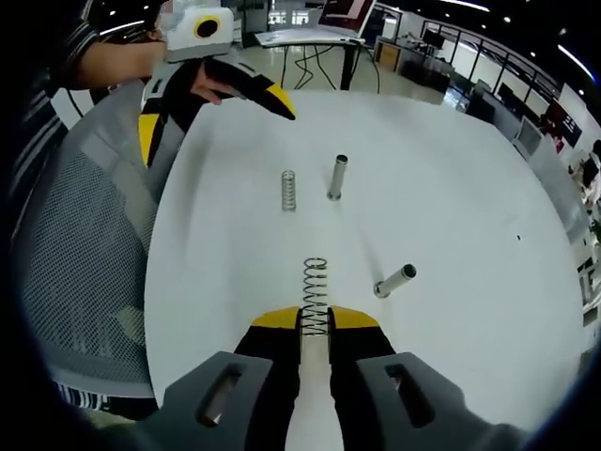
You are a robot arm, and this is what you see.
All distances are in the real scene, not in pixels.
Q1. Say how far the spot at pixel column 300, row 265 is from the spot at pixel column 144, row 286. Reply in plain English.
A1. Straight-line distance, the spot at pixel column 300, row 265 to the spot at pixel column 144, row 286: 8.0 inches.

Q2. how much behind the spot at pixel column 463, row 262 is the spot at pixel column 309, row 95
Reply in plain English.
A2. From the camera, the spot at pixel column 309, row 95 is more distant than the spot at pixel column 463, row 262 by 8.5 inches.

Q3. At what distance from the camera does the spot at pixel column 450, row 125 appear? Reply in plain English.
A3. The camera depth at the spot at pixel column 450, row 125 is 16.1 inches.

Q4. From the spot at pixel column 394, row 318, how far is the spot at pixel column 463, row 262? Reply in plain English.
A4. From the spot at pixel column 394, row 318 to the spot at pixel column 463, row 262 it is 4.9 inches.

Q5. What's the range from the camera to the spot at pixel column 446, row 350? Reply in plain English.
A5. From the lens, the spot at pixel column 446, row 350 is about 5.3 inches away.

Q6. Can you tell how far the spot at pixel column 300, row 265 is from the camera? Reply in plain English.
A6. The distance from the camera to the spot at pixel column 300, row 265 is 7.3 inches.

